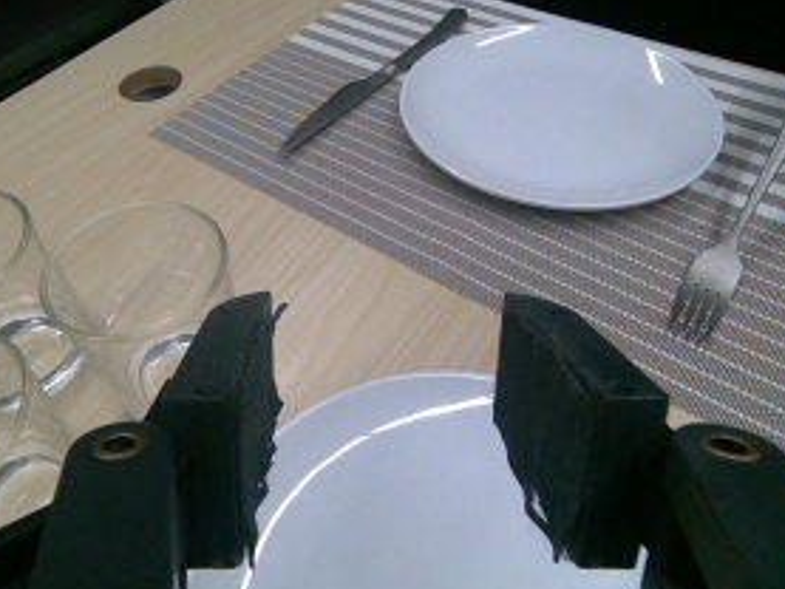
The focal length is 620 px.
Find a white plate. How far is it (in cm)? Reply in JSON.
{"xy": [551, 109], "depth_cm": 41.7}
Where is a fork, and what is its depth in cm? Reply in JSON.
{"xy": [709, 278], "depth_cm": 32.6}
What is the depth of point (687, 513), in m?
0.06
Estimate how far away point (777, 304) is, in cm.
31.6
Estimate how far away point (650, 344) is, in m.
0.30
